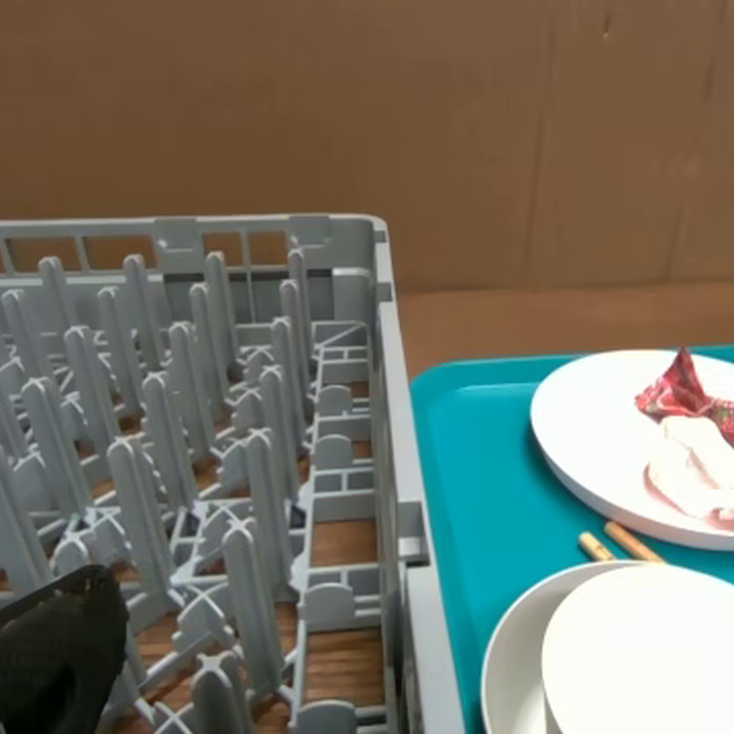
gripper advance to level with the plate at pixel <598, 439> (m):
0.269
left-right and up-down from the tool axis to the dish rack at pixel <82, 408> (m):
left: 0.198; down: 0.107
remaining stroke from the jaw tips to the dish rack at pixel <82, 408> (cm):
24.4
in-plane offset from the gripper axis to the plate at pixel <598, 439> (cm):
right: 9.3; down: 14.1
